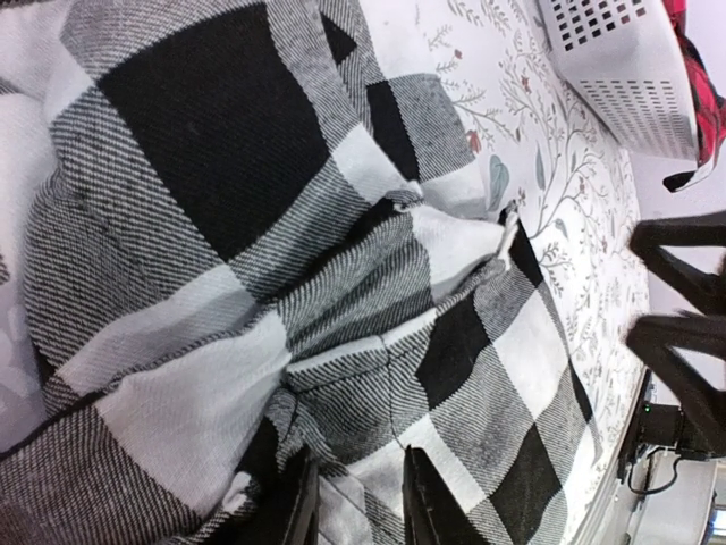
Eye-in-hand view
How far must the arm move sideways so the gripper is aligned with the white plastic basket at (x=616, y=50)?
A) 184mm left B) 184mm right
B) 184mm right
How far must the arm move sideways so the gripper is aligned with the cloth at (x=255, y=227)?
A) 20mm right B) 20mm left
B) 20mm left
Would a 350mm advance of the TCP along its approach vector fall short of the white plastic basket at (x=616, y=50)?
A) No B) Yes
A) No
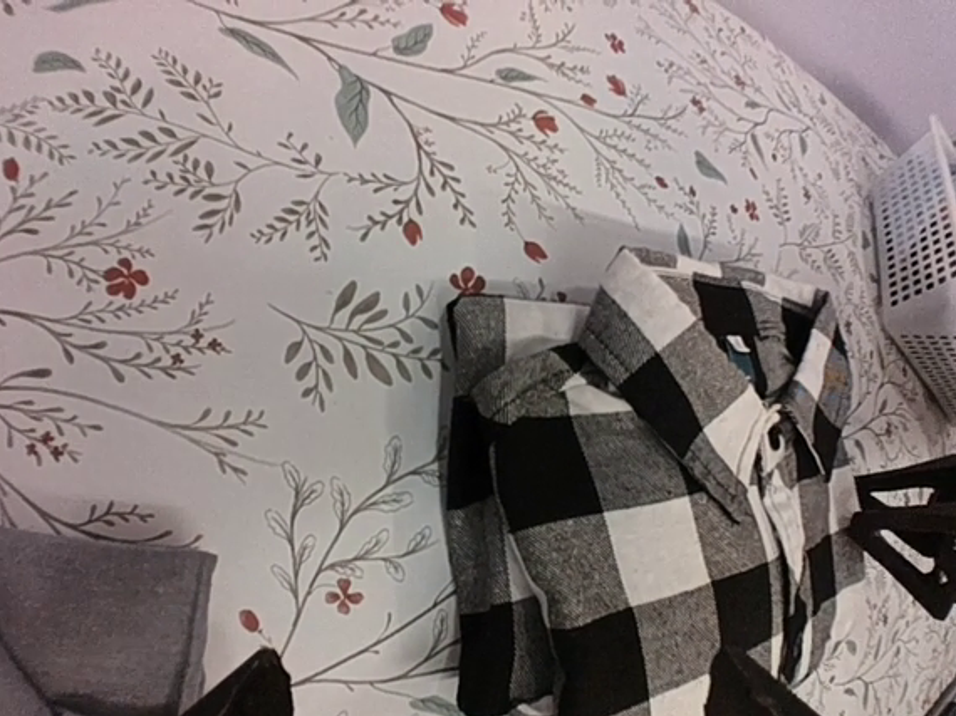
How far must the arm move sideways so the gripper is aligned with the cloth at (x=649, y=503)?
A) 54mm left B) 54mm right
B) 54mm right
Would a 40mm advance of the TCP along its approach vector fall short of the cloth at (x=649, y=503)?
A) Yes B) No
A) Yes
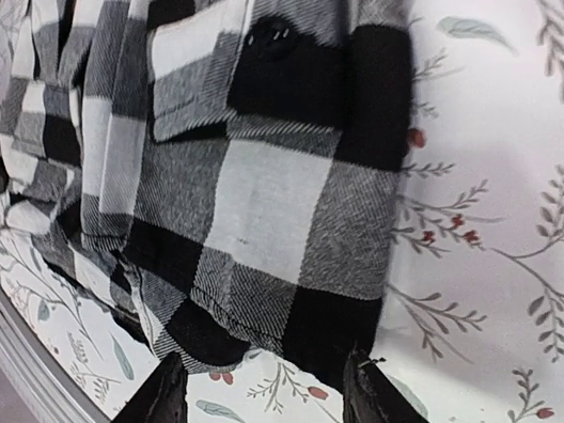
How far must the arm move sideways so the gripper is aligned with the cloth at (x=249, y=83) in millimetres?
4mm left
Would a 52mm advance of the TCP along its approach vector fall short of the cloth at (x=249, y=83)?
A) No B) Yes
A) No
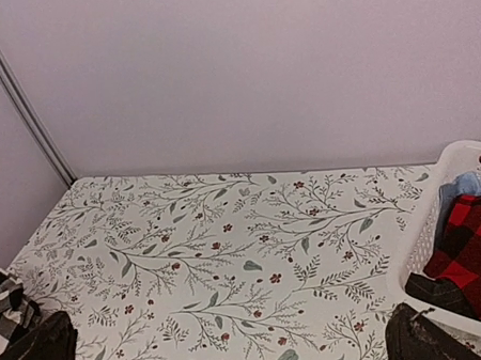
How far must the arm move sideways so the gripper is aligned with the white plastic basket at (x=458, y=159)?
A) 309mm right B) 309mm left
A) 309mm right
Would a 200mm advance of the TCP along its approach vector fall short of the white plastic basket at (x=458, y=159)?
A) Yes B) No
A) Yes
